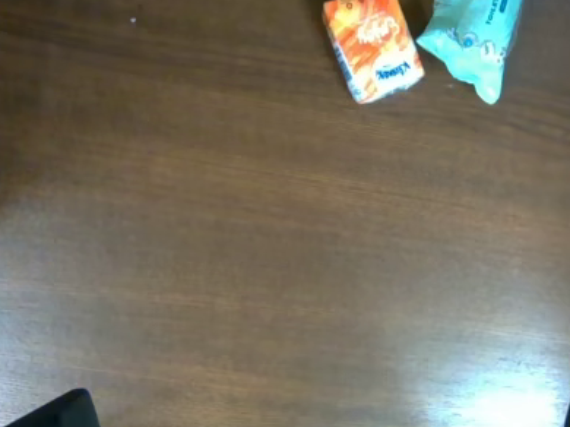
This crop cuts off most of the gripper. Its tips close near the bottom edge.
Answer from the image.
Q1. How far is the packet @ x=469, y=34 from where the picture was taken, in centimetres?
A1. The packet @ x=469, y=34 sits about 33.6 cm away.

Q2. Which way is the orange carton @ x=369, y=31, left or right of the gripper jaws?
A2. Right, no doubt.

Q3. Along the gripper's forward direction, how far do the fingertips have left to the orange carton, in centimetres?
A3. That'd be 30.4 cm.

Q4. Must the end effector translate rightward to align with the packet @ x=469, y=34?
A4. Yes.

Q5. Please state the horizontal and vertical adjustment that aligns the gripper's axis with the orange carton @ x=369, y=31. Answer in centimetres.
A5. It's 2.4 cm to the right and 6.0 cm up.

